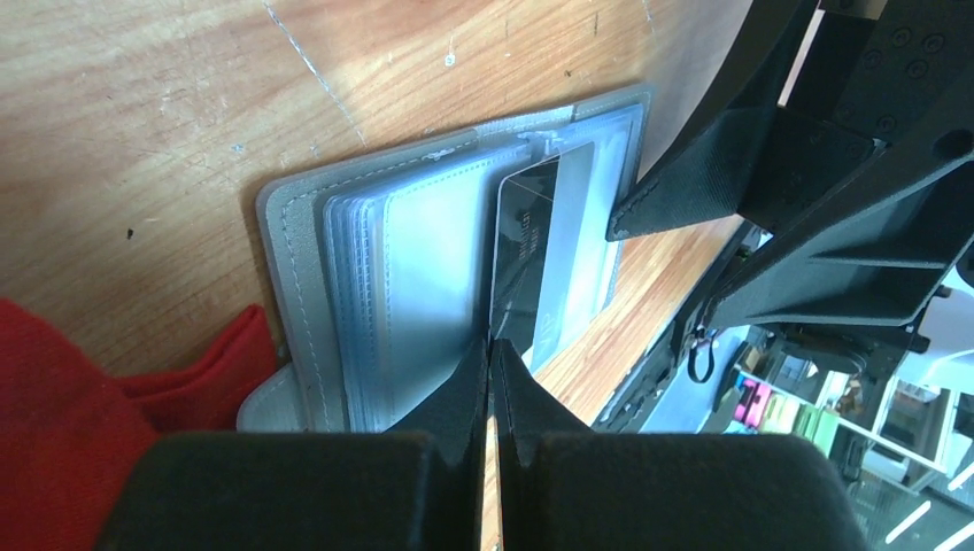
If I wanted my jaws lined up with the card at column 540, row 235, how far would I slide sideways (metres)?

0.014 metres right

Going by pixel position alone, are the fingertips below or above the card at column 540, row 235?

below

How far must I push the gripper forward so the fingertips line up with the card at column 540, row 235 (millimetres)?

~28 millimetres

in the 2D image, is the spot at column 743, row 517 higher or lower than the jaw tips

lower

